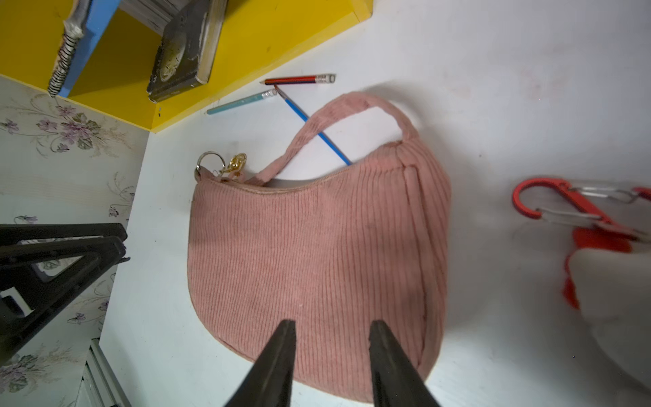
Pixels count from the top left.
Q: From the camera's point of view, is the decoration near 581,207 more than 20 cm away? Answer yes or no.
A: No.
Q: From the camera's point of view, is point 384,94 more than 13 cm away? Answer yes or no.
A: Yes.
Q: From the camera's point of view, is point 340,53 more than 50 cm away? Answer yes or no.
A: No.
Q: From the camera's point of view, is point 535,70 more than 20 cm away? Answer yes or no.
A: No.
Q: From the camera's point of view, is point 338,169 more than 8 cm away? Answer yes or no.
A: Yes.
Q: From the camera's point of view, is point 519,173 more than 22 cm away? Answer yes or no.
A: No.
